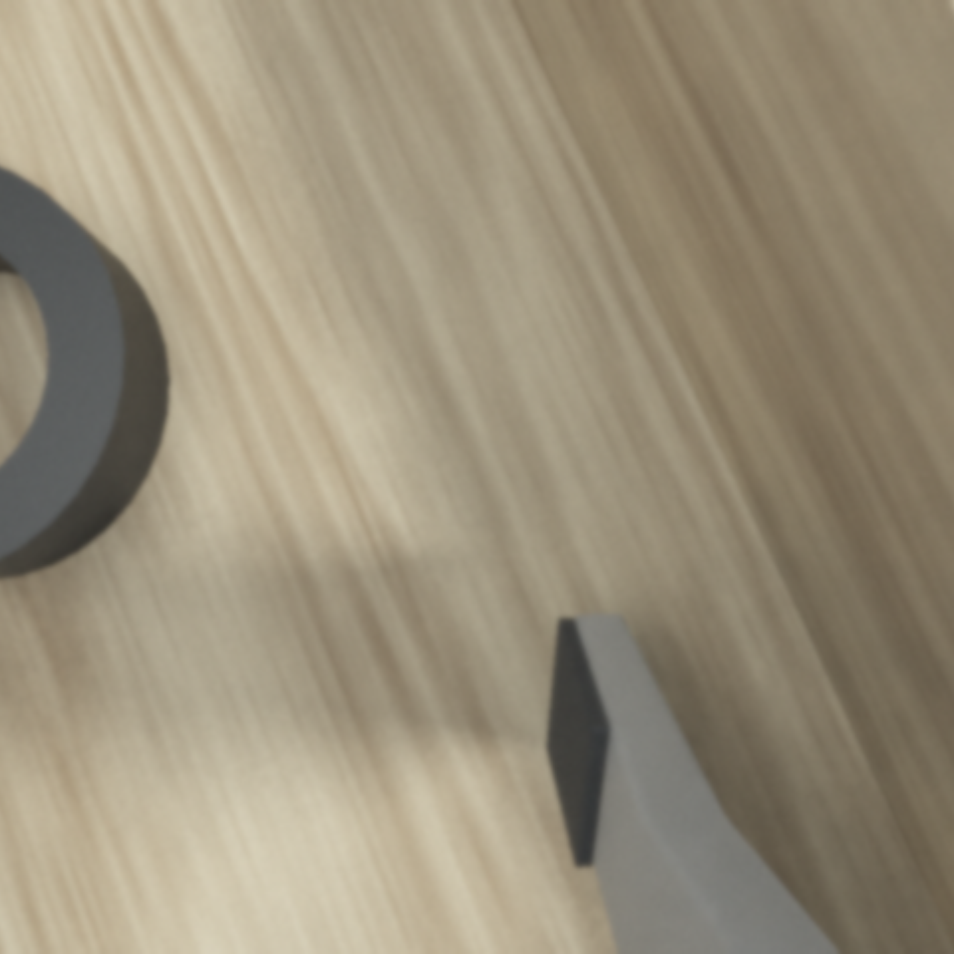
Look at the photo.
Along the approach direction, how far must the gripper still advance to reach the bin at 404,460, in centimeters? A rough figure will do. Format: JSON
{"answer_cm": 2}
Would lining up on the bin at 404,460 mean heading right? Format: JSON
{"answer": true}
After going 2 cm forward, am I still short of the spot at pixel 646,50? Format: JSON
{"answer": false}
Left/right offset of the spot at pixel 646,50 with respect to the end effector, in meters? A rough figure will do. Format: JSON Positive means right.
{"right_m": 0.04}
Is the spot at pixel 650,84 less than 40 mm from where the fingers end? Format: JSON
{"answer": false}
